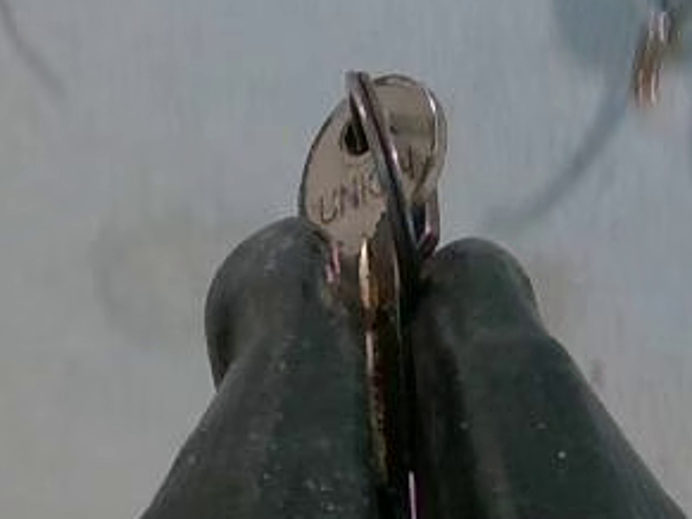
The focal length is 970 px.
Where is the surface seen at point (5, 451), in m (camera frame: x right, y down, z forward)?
(-0.122, 0.069, 0.340)

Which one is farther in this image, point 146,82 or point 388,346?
point 146,82

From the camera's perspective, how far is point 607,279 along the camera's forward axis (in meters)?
0.214

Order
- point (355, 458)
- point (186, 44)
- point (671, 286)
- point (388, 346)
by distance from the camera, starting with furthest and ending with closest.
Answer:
point (186, 44), point (671, 286), point (388, 346), point (355, 458)

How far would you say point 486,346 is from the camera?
0.077 m

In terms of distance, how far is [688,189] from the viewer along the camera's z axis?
201 mm

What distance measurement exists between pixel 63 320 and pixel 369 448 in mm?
260

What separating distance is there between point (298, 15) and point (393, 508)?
0.182 meters

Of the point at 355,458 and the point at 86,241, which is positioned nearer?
the point at 355,458

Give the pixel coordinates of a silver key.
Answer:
(369, 167)

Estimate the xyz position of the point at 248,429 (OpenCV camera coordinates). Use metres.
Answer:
(-0.007, 0.012, 0.068)

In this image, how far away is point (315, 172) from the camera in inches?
4.17

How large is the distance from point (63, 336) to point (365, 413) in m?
0.259

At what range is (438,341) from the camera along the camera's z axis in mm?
81

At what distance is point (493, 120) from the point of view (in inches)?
8.68

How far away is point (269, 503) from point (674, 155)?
16.1 cm

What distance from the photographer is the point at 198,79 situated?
0.263m

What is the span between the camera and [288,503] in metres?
0.062
